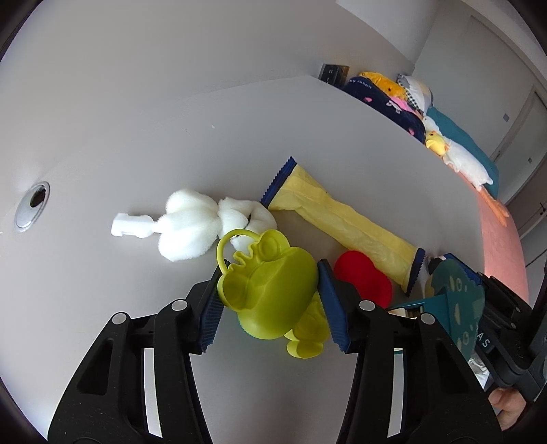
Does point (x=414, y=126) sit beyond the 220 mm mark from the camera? yes
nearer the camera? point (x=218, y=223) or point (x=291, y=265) point (x=291, y=265)
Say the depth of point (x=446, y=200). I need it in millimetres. about 255 mm
